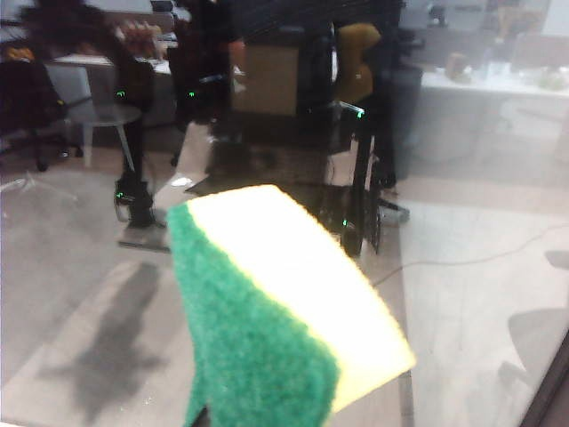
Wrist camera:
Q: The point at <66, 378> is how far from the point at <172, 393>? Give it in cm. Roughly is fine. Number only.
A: 20
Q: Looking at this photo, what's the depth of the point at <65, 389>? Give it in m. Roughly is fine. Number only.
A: 0.73
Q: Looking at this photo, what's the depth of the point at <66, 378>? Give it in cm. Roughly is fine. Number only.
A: 75
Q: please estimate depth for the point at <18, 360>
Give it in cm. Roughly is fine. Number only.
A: 78
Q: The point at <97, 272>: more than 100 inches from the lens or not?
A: No.
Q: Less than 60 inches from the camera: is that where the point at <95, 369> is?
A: Yes.
